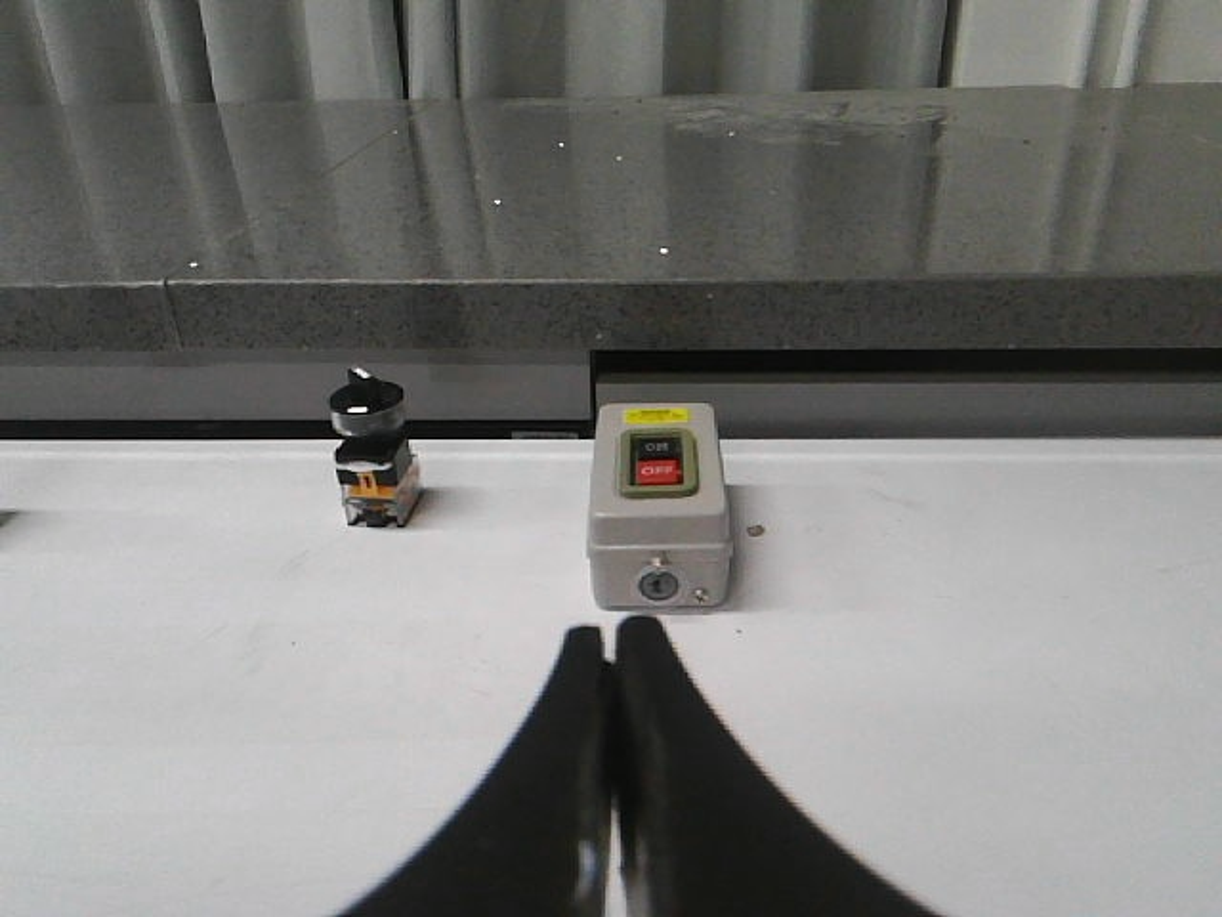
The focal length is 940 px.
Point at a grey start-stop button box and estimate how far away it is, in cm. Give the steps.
Pixel: (659, 545)
Opposite edges: (590, 506), (726, 506)
Size in the image = 726 - 590 = 136 px
Real size ≈ 5.4 cm
Depth = focal length · real size / size in the image = 940 · 5.4 / 136 = 37.3 cm
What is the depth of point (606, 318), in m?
0.489
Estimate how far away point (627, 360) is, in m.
0.524
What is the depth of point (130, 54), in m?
1.071
